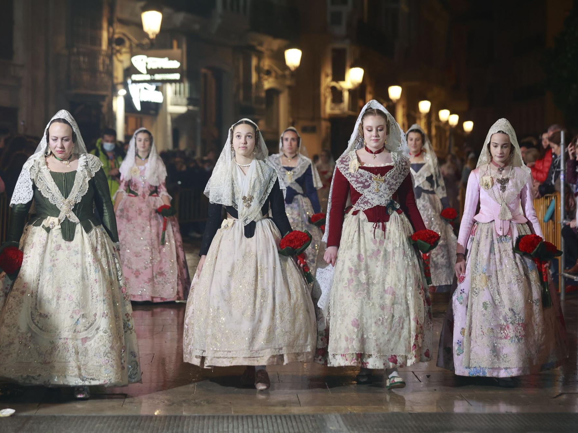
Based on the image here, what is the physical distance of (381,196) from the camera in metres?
5.57

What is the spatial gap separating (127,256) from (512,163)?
16.5 feet

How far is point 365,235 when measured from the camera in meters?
5.56

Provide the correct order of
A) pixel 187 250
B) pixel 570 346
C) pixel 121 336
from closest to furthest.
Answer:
pixel 121 336, pixel 570 346, pixel 187 250

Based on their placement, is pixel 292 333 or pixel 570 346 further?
pixel 570 346

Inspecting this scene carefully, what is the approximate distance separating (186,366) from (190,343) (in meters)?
0.75

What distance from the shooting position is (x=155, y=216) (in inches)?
380

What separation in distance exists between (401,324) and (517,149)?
4.93ft

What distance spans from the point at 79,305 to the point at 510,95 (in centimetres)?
3405

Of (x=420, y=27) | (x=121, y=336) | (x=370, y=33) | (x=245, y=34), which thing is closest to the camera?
(x=121, y=336)

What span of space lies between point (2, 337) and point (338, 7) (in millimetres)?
23378

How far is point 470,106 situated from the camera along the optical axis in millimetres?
40739

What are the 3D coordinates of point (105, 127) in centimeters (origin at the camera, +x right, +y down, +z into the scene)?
(-413, -202, 1912)

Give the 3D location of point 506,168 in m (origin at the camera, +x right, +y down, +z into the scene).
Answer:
(1.50, -0.33, 5.89)

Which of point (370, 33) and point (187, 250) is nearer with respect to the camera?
point (187, 250)

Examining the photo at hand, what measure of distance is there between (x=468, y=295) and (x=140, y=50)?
15731mm

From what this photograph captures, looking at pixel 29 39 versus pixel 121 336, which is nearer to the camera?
pixel 121 336

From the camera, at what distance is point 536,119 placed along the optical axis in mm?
33812

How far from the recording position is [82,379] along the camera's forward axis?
16.8 ft

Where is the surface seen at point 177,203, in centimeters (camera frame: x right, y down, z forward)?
(-229, -26, 1742)

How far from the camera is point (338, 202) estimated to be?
5.66m

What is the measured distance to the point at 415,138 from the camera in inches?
379

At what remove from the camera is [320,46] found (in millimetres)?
26745
